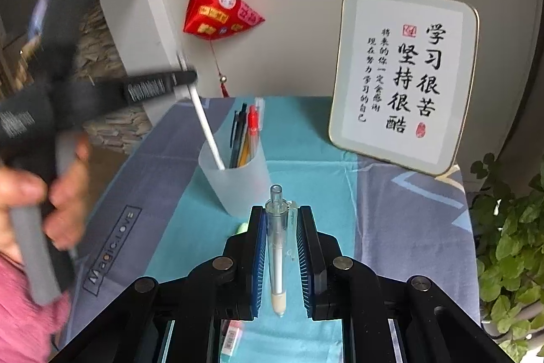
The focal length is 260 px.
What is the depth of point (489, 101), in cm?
56.2
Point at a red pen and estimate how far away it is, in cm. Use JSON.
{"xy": [253, 117], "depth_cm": 25.8}
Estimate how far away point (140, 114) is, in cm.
107.3
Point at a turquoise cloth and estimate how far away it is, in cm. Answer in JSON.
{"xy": [285, 359], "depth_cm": 18.7}
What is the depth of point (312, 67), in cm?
67.7
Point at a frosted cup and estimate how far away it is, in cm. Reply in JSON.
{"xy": [243, 186], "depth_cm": 28.0}
